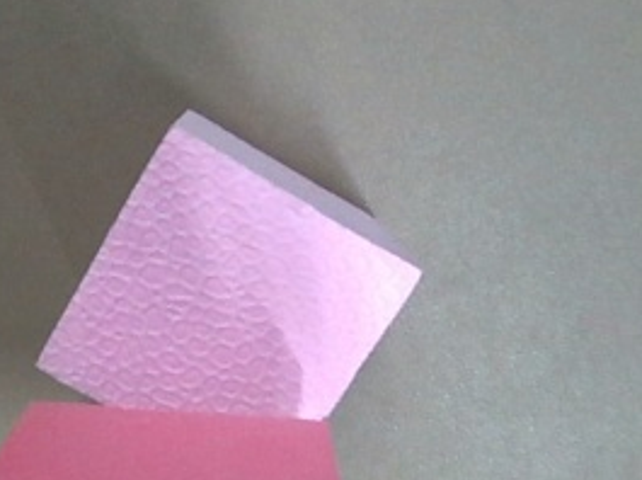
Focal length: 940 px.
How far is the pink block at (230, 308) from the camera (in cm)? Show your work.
Real size ≈ 5.8 cm
Opposite edges: (107, 235), (349, 379)
Apparent size = √((349 - 107)² + (379 - 235)²) = 282 px
Distance = focal length · real size / apparent size = 940 · 5.8 / 282 = 19.3 cm
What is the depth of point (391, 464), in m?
0.264
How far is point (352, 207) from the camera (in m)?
0.238
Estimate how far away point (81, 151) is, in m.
0.249
